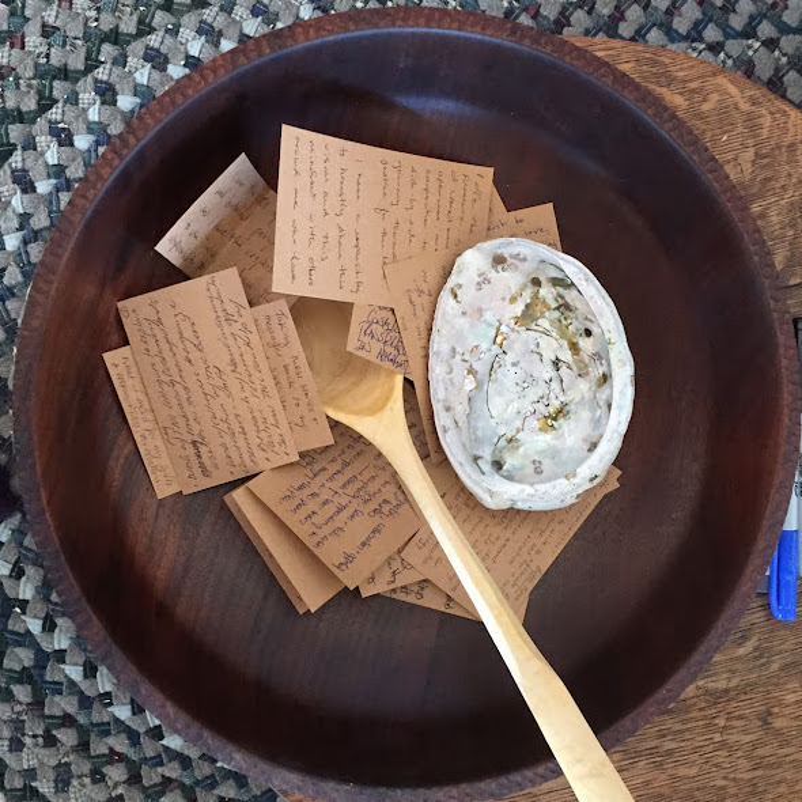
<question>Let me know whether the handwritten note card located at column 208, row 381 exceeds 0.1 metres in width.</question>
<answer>no</answer>
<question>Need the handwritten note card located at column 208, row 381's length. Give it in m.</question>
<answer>around 0.09 metres</answer>
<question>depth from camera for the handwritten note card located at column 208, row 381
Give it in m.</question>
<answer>around 0.59 metres</answer>
